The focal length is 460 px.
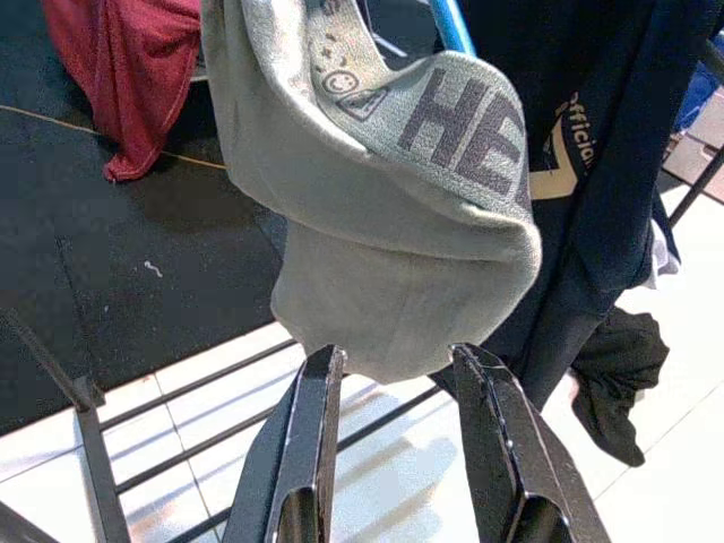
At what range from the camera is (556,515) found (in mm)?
66

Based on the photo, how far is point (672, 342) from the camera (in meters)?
1.13

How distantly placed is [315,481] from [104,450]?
78.8 centimetres

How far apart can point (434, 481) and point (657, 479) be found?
452 millimetres

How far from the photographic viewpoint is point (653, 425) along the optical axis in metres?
0.97

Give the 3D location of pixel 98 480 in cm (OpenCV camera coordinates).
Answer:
(-39.8, 31.0, 67.9)

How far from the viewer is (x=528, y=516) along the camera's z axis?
6.9cm

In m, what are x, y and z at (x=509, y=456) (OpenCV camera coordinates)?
(0.024, 0.030, 0.075)

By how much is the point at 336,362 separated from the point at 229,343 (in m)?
0.92

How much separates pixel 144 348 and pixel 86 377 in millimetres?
165

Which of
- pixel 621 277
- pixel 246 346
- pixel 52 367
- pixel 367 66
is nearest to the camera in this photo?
pixel 367 66

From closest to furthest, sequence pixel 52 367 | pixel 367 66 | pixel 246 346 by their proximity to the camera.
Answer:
pixel 367 66
pixel 52 367
pixel 246 346

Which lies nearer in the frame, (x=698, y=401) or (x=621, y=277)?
(x=621, y=277)

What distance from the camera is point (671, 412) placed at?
3.275 ft

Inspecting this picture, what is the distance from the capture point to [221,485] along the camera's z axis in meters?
0.79

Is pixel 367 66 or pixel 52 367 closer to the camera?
pixel 367 66

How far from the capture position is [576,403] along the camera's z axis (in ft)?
3.23

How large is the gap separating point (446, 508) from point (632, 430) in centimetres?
44.2

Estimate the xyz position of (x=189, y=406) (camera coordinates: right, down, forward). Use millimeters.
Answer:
(-334, 255, 866)

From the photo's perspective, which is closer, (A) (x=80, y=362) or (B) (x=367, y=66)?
(B) (x=367, y=66)

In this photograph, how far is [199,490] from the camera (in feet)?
2.55

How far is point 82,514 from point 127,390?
21.3 cm

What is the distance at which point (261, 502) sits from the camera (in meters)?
0.07
